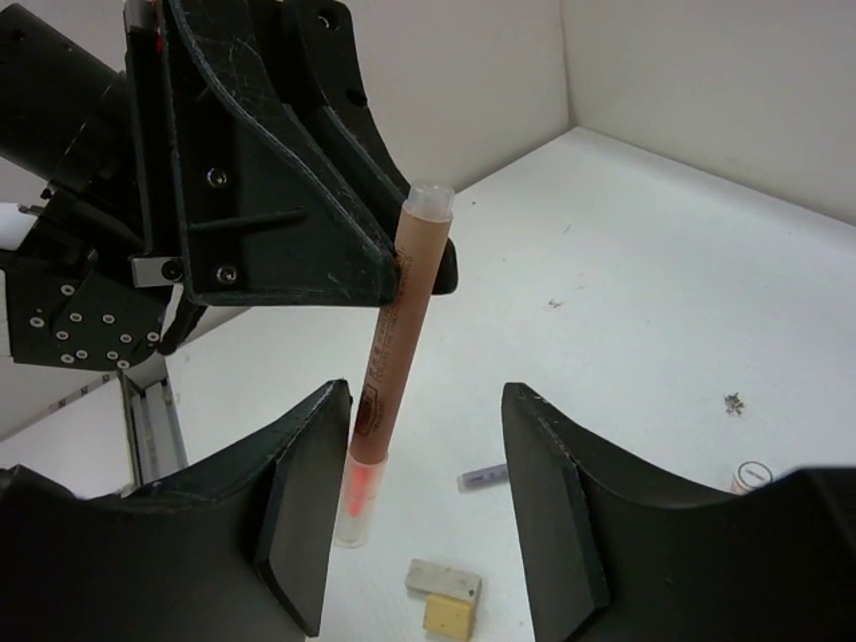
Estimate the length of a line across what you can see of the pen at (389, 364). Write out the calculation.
True size: about 1.1 cm
Opposite edges: (367, 360), (409, 369)
Apparent size = sqrt((409 - 367)^2 + (369 - 360)^2) = 43 px
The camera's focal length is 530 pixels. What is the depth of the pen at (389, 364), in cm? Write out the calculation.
Distance = focal length * true size / apparent size = 530 * 1.1 / 43 = 13.6 cm
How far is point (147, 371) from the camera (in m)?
0.685
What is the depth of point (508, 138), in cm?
80.2
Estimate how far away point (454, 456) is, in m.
0.465
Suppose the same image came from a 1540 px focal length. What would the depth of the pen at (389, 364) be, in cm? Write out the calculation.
Distance = focal length * true size / apparent size = 1540 * 1.1 / 43 = 39.4 cm
